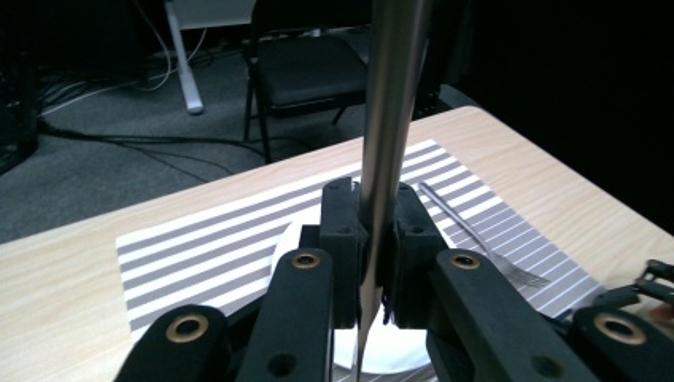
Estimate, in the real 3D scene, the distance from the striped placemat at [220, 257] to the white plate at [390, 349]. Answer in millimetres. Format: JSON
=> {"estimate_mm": 197}
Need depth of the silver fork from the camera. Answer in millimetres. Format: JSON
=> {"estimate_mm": 381}
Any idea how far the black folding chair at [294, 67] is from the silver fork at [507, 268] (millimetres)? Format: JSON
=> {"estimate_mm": 943}
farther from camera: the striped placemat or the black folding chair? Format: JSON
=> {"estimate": "black folding chair"}
